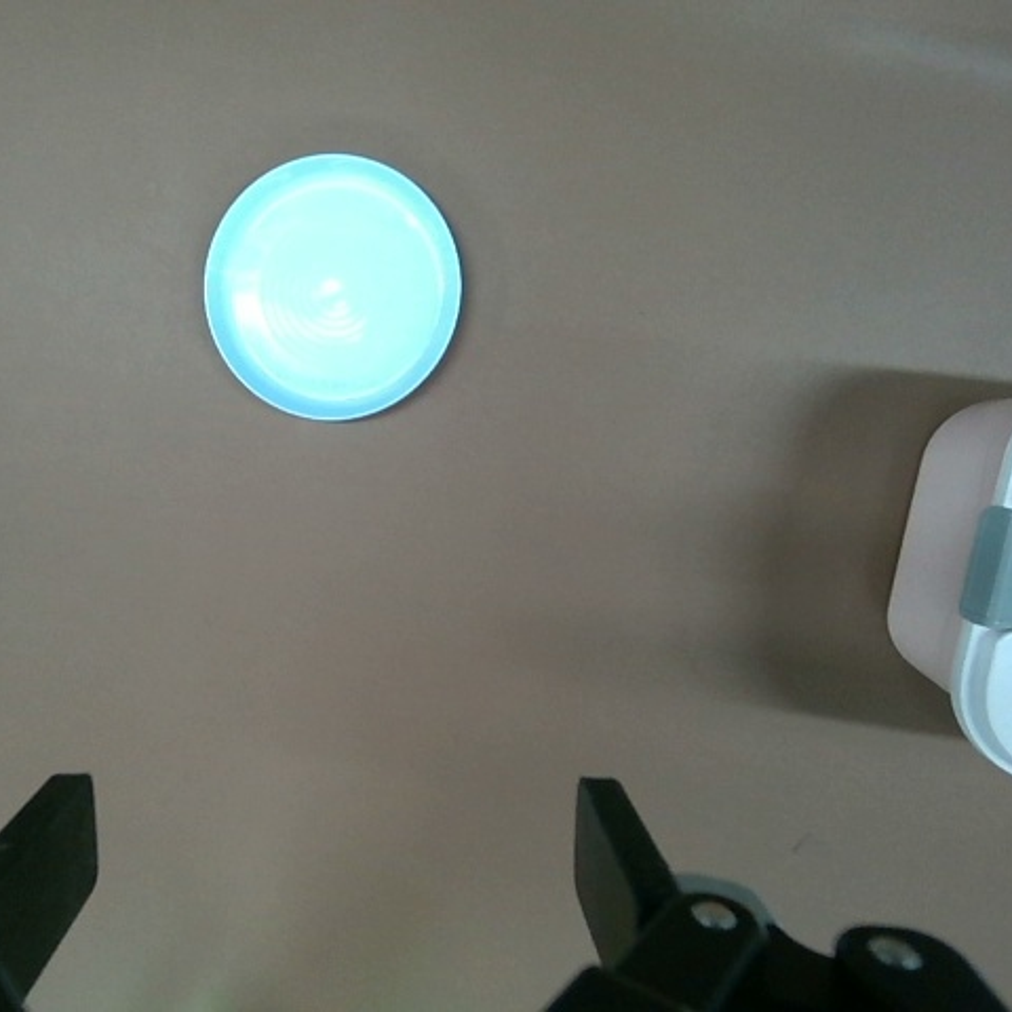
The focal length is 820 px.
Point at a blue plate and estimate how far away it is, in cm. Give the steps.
Location: (334, 283)
Opposite edges: (240, 379), (425, 194)
Span in the image = sqrt((425 - 240)**2 + (379 - 194)**2) = 262 px
True span ~ 18.6 cm
Distance from the camera = focal length * true span / span in the image = 820 * 18.6 / 262 = 58.2 cm
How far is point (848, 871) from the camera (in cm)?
61.9
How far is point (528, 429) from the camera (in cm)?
59.9
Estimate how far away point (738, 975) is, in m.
0.094
